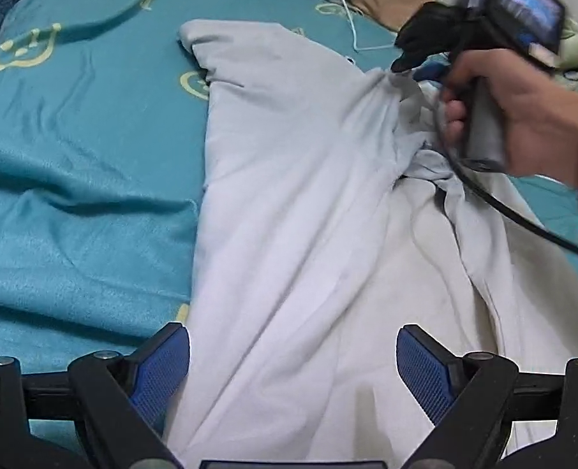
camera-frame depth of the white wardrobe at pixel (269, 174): Not found.
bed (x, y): (35, 171)
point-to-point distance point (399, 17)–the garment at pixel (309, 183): 28.3 in.
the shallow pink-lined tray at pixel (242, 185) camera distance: Shallow pink-lined tray not visible.
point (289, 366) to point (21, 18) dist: 20.1 in.
